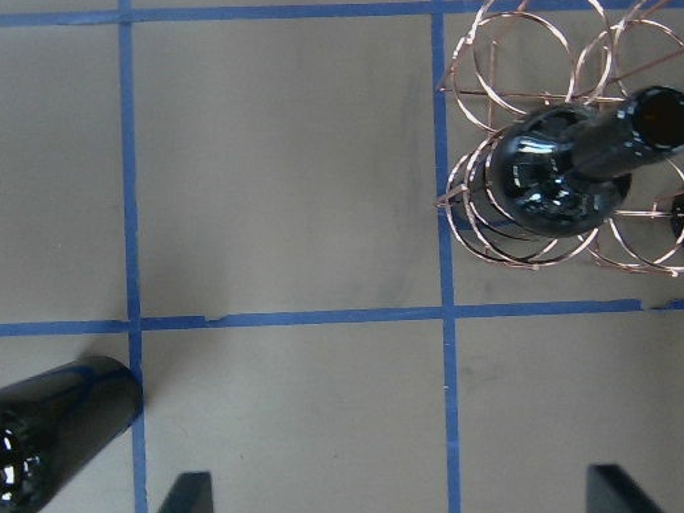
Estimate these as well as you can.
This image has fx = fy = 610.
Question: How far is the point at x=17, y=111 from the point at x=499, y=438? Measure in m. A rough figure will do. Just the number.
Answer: 0.45

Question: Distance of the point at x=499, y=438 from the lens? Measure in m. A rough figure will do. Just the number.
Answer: 0.48

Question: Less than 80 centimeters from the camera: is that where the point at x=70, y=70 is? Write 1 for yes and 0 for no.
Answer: 1

